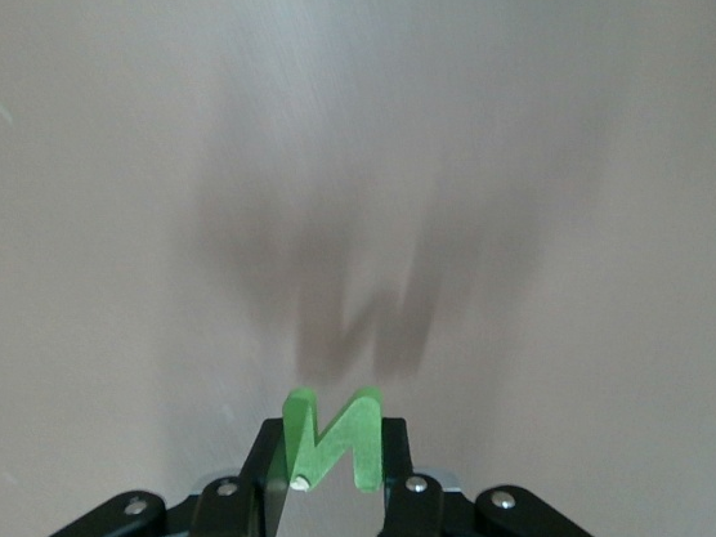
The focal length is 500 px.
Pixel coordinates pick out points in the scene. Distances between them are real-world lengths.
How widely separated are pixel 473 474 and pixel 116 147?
0.589 feet

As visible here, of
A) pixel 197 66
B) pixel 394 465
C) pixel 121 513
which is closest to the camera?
pixel 121 513

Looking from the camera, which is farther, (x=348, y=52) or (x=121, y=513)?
(x=348, y=52)

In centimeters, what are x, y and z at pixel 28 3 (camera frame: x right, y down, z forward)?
(-10.6, -8.5, 16.0)

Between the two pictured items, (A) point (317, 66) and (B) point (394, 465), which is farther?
(A) point (317, 66)

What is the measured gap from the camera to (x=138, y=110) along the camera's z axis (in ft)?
0.547

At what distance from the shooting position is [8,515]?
0.194 meters

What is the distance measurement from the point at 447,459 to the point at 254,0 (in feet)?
0.590

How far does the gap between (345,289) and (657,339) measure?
0.399ft

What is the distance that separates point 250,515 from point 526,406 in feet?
0.398

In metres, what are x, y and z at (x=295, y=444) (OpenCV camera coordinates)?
(-0.018, 0.052, 0.148)

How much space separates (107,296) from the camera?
179mm

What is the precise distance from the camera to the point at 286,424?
0.149 m

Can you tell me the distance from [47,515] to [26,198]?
12.3 centimetres

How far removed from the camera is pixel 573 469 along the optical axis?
0.651 ft

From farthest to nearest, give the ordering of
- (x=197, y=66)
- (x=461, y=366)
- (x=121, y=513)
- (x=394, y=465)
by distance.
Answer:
1. (x=461, y=366)
2. (x=197, y=66)
3. (x=394, y=465)
4. (x=121, y=513)

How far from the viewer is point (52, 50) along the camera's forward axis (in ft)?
0.533

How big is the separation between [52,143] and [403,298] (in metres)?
0.132

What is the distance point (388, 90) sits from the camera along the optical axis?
0.168 meters

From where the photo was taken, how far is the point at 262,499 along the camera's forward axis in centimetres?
12.4

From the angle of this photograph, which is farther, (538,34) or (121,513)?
(538,34)

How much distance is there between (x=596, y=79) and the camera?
0.169 meters

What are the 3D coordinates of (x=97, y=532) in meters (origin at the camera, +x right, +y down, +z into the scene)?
(-0.053, 0.053, 0.101)
